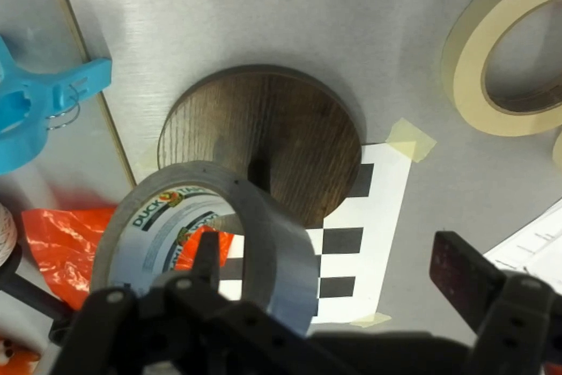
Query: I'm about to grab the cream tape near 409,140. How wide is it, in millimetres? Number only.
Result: 24
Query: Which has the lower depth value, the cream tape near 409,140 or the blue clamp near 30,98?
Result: blue clamp
